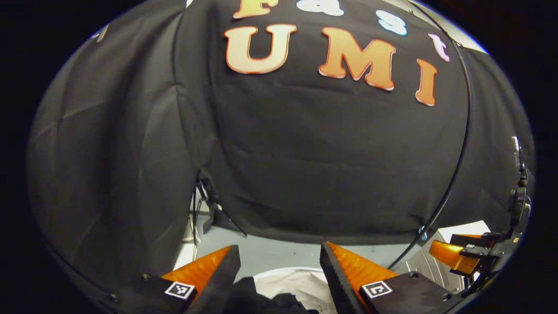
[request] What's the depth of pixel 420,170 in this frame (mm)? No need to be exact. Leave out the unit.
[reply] 689
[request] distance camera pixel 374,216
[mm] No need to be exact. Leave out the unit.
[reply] 812
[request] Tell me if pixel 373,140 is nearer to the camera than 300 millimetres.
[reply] no
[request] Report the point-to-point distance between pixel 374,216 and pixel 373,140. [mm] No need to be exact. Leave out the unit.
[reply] 495
